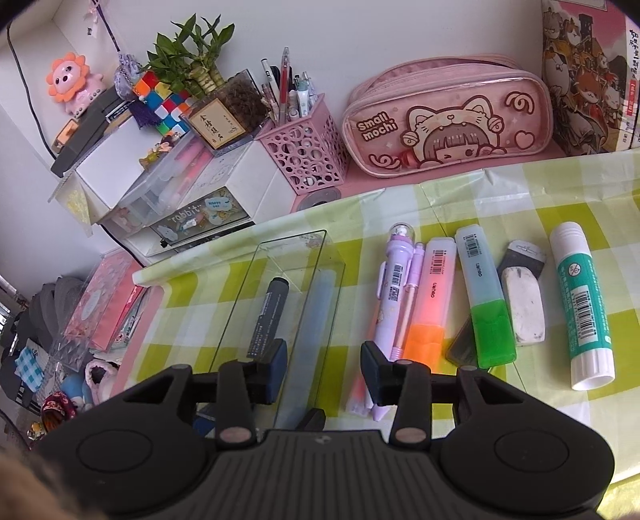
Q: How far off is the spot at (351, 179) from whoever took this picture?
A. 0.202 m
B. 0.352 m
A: B. 0.352 m
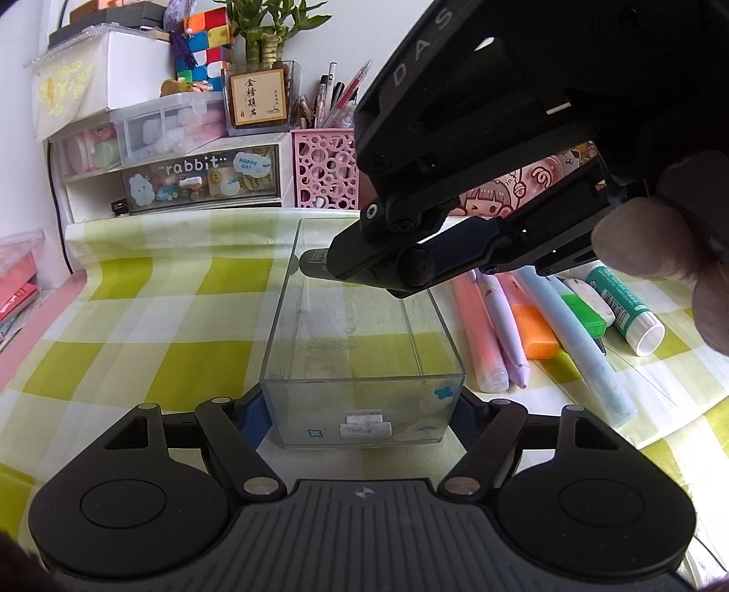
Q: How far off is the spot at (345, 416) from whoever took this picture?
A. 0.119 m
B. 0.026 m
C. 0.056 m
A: A. 0.119 m
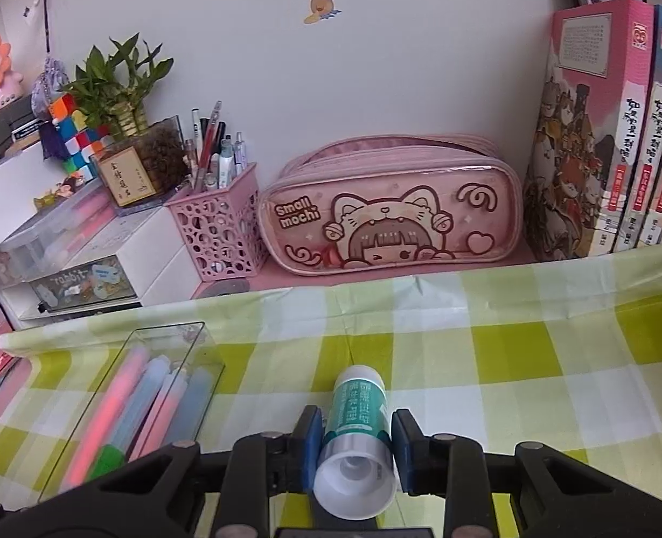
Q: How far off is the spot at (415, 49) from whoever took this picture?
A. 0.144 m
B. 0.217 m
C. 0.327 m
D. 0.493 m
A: C. 0.327 m
